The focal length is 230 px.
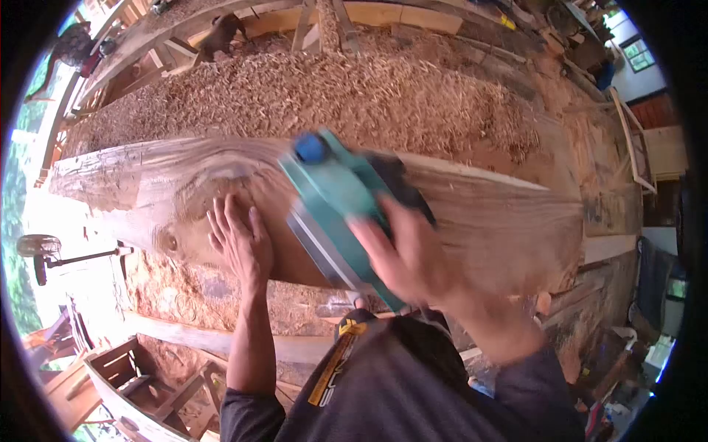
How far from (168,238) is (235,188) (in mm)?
206

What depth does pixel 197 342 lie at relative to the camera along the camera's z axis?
1.272 m

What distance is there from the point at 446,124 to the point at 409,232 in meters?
0.359

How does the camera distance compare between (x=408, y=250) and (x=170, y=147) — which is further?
(x=170, y=147)

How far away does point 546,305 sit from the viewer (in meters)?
1.337

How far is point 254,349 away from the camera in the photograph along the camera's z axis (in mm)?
297

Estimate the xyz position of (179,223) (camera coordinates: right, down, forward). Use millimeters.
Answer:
(-348, -3, 369)

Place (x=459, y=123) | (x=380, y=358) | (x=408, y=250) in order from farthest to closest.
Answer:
1. (x=459, y=123)
2. (x=380, y=358)
3. (x=408, y=250)

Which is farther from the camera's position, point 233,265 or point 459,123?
point 459,123

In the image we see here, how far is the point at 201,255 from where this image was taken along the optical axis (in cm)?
37.4

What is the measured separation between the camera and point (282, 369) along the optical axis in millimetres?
1362

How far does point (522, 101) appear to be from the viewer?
440 mm

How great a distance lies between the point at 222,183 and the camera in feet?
1.224

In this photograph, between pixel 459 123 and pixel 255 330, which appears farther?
pixel 459 123

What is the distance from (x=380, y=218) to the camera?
21.3 centimetres

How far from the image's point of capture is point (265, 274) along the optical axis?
34.2 cm

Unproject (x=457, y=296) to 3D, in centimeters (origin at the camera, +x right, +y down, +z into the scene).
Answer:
(11.0, 7.3, 20.5)

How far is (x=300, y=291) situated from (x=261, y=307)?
1048 millimetres

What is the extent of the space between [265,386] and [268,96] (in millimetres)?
568

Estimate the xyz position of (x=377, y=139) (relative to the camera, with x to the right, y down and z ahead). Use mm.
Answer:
(56, -170, 428)

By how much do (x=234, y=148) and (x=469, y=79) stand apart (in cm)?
57.2

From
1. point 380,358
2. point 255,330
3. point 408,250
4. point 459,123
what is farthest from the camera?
point 459,123

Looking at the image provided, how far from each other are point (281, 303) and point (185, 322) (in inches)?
35.76
